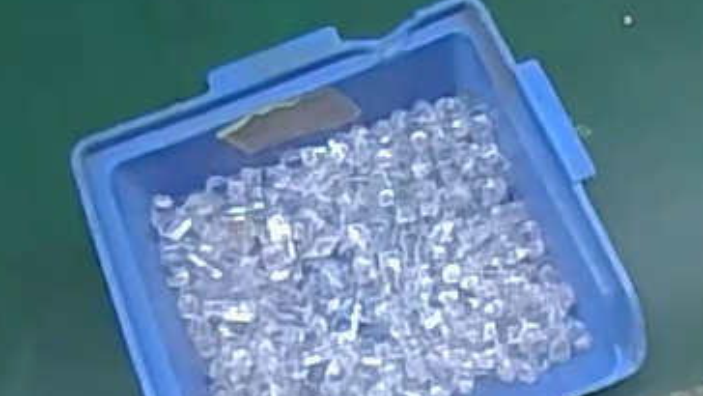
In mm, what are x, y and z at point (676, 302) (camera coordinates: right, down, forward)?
(83, 27, 282)

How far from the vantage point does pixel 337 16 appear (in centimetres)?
32.1

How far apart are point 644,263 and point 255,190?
101 mm

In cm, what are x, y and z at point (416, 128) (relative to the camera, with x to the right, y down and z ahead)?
(1.7, -1.8, 29.2)

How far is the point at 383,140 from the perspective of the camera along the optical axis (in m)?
0.292

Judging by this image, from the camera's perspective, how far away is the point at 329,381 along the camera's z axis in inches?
10.74

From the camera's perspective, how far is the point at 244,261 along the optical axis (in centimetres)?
28.5

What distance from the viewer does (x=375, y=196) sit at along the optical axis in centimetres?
29.0

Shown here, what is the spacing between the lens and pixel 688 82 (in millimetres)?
302

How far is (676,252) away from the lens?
28.7 cm

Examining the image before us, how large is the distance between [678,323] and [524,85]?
76 millimetres

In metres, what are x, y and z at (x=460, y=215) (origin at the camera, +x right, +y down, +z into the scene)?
(0.027, 0.004, 0.284)

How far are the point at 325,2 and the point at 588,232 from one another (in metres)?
0.115

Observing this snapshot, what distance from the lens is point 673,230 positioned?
28.9 centimetres

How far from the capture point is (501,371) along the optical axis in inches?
10.49
